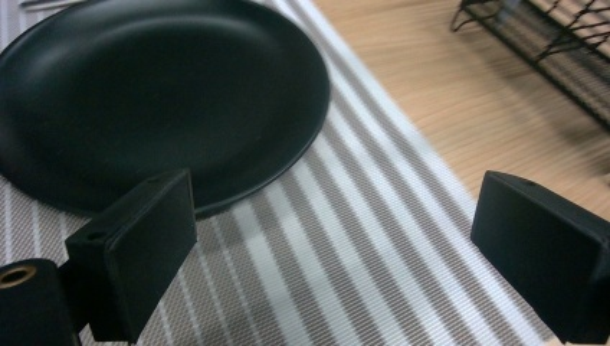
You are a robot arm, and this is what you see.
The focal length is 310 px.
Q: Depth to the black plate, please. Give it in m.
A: 0.214 metres.
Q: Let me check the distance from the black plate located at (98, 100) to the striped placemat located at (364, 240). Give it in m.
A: About 0.201 metres.
